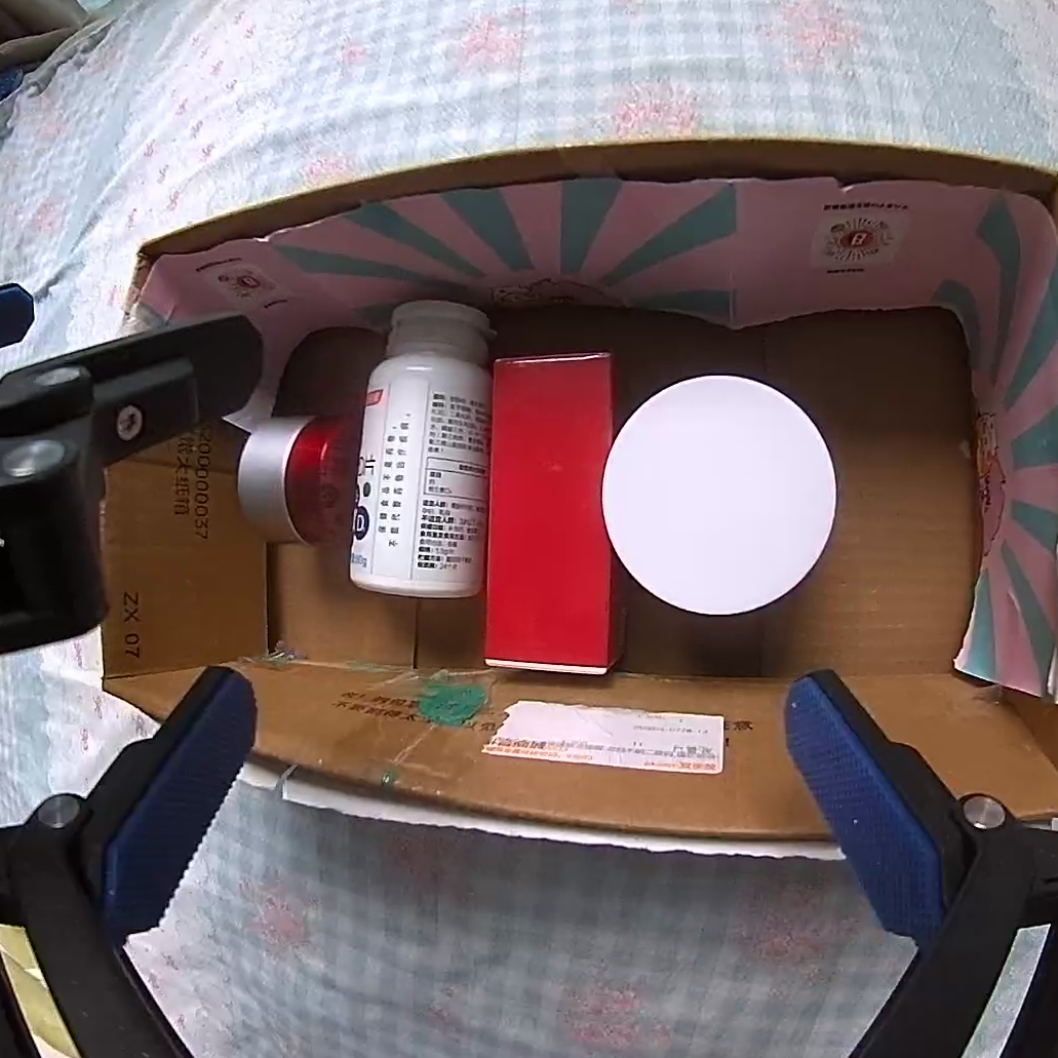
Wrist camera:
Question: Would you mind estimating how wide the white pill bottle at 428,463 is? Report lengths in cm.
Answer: Something like 4.6 cm.

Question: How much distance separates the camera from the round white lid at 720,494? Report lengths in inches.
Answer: That's 6.7 in.

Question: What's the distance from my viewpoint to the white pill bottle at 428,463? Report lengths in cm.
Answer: That's 21.1 cm.

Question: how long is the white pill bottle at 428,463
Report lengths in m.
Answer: Best guess, 0.106 m.

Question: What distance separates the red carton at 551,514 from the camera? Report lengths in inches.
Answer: It's about 7.9 in away.

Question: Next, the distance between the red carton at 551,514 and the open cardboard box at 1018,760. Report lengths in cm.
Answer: Somewhere around 16.3 cm.

